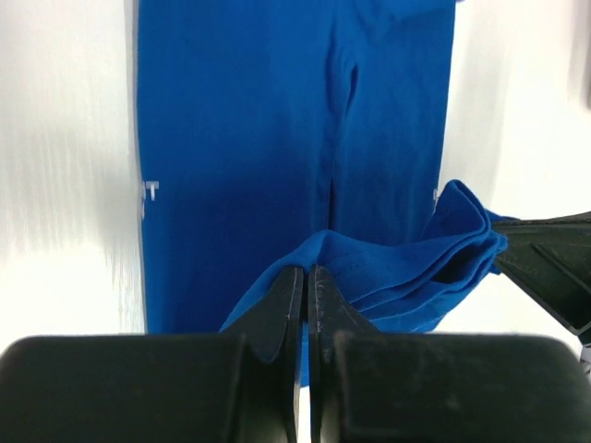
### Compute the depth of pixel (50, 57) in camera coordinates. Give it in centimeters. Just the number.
17.1

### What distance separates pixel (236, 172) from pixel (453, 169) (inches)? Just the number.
8.4

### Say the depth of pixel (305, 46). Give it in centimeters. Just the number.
22.3

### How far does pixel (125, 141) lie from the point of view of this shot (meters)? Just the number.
0.194

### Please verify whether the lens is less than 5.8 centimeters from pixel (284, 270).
no

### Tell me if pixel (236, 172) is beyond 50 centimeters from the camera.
no

